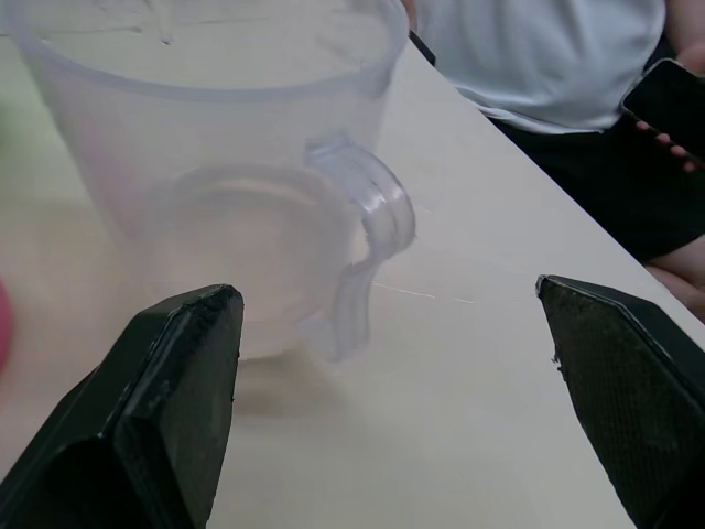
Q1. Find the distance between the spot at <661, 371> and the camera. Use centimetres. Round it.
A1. 6 centimetres.

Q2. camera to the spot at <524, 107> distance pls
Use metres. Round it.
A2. 0.75 metres.

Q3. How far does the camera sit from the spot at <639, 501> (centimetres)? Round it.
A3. 7 centimetres.

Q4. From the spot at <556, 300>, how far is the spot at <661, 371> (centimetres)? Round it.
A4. 3 centimetres.

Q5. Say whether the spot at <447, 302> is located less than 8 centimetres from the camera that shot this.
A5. No.

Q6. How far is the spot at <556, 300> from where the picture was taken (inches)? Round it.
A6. 4 inches.

